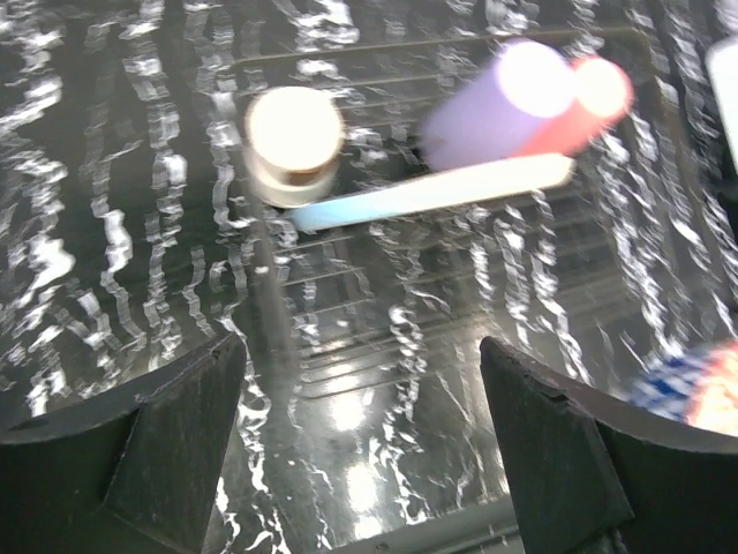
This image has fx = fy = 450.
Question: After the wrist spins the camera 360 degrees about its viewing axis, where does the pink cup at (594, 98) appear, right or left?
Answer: right

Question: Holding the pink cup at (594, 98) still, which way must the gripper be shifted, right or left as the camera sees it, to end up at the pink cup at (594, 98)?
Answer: right

